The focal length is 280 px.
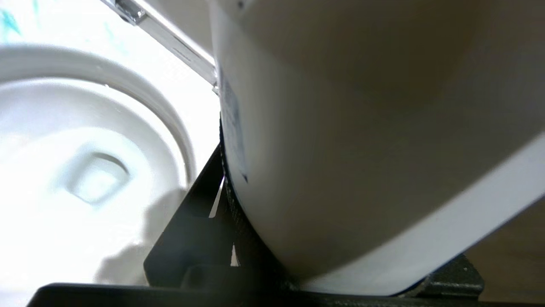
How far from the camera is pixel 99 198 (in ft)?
1.42

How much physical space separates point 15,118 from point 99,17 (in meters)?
0.17

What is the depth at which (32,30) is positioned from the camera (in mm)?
288

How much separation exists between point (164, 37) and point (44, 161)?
0.25 meters

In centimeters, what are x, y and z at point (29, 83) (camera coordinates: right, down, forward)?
(-29.4, -8.4, 32.6)

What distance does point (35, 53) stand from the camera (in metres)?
0.29

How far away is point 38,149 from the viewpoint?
375 mm

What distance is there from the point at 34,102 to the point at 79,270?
222 mm

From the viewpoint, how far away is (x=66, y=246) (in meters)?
0.37

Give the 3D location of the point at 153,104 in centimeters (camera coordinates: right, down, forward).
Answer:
(-16.2, -6.6, 36.7)

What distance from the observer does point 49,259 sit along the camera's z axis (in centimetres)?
35.4

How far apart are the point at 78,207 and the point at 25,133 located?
0.407 feet

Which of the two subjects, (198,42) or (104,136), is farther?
(104,136)

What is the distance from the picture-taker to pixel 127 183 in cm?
43.7

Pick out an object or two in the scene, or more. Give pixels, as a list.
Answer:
- white bottle (340, 149)

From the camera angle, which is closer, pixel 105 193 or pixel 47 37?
pixel 47 37

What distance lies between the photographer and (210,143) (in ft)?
1.13
